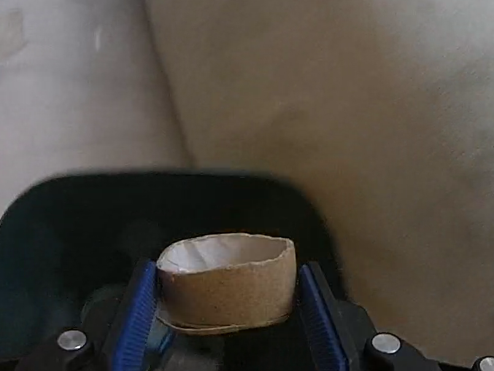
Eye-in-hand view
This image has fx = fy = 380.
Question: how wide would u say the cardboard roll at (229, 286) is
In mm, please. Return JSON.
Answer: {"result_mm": 41}

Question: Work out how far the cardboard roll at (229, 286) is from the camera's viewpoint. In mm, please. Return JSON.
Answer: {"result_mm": 98}

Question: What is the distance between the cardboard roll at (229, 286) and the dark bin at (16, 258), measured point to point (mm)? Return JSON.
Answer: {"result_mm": 176}

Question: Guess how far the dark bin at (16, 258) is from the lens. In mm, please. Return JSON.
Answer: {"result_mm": 209}

